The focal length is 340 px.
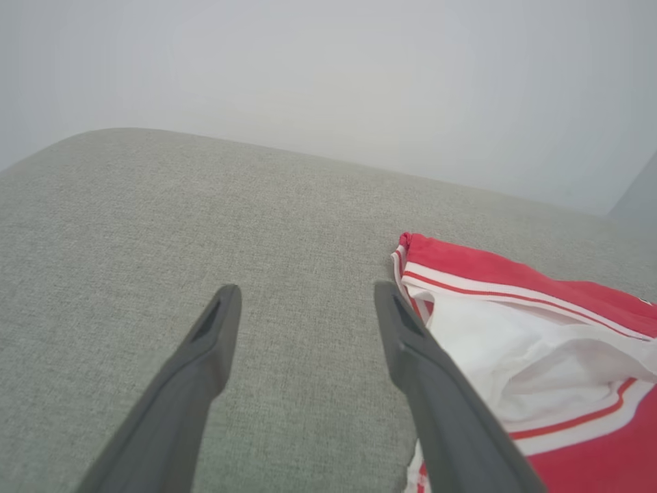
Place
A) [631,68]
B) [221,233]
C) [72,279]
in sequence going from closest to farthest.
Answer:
[72,279]
[221,233]
[631,68]

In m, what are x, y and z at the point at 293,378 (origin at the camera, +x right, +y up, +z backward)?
(-0.019, -0.074, -0.184)

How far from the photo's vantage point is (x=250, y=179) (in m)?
0.35

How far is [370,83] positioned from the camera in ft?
1.92

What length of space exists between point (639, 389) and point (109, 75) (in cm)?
81.8

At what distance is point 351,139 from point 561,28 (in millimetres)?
364

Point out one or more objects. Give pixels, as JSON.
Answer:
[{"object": "garment", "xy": [560, 355]}]

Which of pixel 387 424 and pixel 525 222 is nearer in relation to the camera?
pixel 387 424

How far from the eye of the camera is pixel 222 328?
0.08 metres

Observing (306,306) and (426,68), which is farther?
(426,68)

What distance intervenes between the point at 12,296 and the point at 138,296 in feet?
0.26

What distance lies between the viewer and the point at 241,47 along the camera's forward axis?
565mm

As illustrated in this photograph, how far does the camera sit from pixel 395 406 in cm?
18.1

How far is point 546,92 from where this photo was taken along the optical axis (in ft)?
1.89

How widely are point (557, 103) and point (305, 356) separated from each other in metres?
0.64

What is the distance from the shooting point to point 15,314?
186 mm

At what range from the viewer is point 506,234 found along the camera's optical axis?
0.33m

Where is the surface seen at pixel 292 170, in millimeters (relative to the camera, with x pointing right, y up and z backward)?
(-41, 88, -385)
